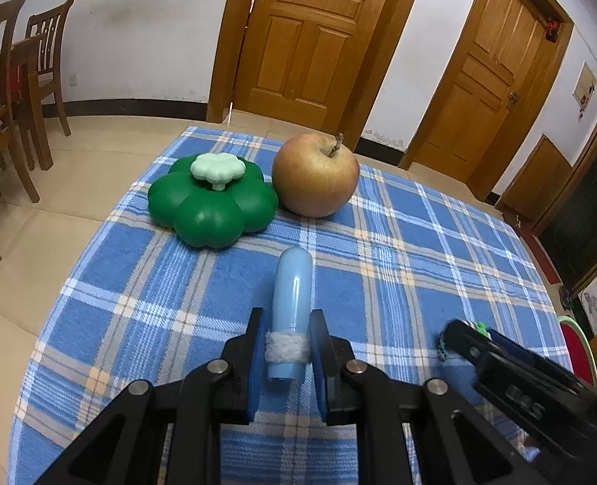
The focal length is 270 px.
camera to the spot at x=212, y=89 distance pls 136 cm
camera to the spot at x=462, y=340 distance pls 14 cm
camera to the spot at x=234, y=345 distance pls 9 cm
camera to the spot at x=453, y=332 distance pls 15 cm
